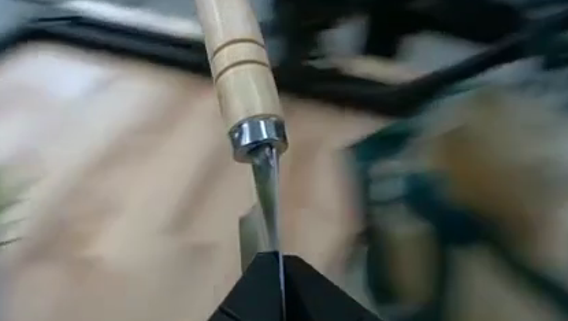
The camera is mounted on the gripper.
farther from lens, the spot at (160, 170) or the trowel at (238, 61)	the spot at (160, 170)
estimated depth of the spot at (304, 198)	45 centimeters
